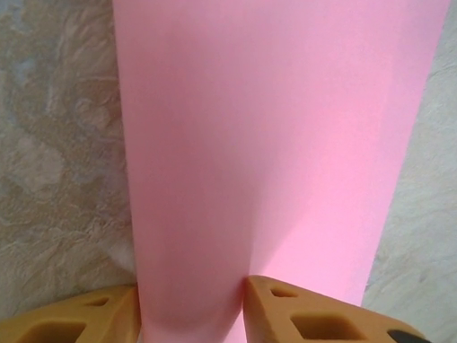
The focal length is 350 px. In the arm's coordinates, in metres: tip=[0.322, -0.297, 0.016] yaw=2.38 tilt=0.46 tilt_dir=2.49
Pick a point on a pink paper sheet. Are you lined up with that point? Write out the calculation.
Pink paper sheet: at (274, 68)
Spot straight below the gripper: (185, 292)
Gap right in the picture: about 0.016 m
Gap up in the picture: about 0.058 m
Picture right, in the arm's axes = (cos(yaw), sin(yaw)) = (cos(2.38), sin(2.38)) = (-0.724, 0.690)
Picture up, in the arm's axes = (-sin(yaw), cos(yaw)) = (-0.690, -0.724)
Move = gap right * picture right + gap up * picture up = 0.016 * (-0.724, 0.690) + 0.058 * (-0.690, -0.724) = (-0.052, -0.031) m
New position = tip + move = (0.322, -0.297) + (-0.052, -0.031) = (0.270, -0.328) m
Length of the move = sqrt((-0.052)^2 + (-0.031)^2) = 0.061 m
Lined up (within 0.02 m)? 0.061 >= 0.02, so no
